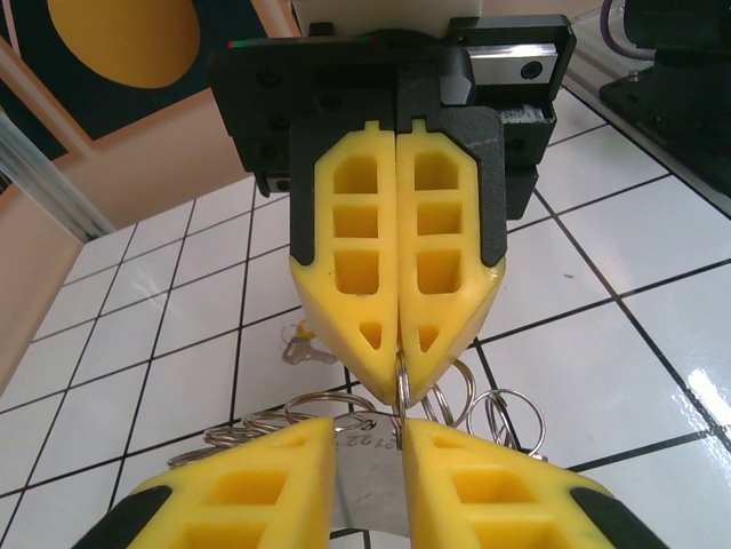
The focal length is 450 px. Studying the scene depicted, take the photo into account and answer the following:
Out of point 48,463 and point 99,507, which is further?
point 48,463

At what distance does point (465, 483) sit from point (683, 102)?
16.91 inches

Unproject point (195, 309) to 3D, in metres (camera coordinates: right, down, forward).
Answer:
(-0.176, 0.034, 0.473)

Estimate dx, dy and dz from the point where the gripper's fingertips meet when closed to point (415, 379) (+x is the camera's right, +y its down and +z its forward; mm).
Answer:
(10, -11, 7)

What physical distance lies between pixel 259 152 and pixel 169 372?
336 millimetres

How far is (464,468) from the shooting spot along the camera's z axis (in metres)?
0.071

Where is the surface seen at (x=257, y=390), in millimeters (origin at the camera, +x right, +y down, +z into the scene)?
(-86, 92, 368)

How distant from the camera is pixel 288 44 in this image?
12.2 centimetres

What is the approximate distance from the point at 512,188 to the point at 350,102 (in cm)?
7.0

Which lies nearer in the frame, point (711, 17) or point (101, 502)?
point (711, 17)

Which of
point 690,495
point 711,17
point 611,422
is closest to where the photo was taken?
point 690,495

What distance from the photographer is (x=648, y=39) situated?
13.66 inches

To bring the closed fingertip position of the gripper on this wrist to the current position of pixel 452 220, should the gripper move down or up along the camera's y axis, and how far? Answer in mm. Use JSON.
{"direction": "up", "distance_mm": 48}

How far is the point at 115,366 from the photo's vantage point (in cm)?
45.5

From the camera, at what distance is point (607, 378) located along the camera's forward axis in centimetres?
27.5

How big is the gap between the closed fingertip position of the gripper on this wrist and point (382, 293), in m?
0.032

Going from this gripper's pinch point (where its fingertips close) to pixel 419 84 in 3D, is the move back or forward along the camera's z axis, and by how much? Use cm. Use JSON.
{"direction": "forward", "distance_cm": 2.1}

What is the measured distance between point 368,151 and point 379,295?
0.035 m

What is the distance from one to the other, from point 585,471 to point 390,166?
0.222m

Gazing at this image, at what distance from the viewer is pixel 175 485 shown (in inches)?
2.58

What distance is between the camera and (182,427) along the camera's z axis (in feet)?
1.213

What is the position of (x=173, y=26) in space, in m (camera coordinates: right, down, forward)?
(-0.249, -0.327, 0.585)

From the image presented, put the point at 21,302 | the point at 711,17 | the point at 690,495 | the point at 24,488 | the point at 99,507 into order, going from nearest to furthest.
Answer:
the point at 690,495 < the point at 711,17 < the point at 99,507 < the point at 24,488 < the point at 21,302

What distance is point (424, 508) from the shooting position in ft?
0.222

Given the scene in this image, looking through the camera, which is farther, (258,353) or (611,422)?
(258,353)

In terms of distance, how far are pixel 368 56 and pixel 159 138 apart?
0.657 metres

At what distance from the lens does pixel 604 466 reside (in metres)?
0.244
